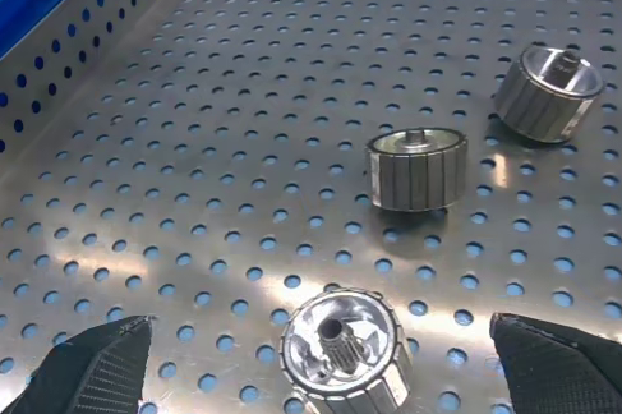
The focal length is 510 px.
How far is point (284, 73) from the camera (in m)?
0.282
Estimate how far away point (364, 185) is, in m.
0.225
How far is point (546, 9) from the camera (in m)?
0.284
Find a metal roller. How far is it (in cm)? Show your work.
Position in the image: (417, 165)
Endpoints: (368, 169), (465, 169)
Size in the image = 465 − 368 = 97 px
Actual size ≈ 3.6 cm
Distance = focal length × actual size / size in the image = 510 × 3.6 / 97 = 18.9 cm
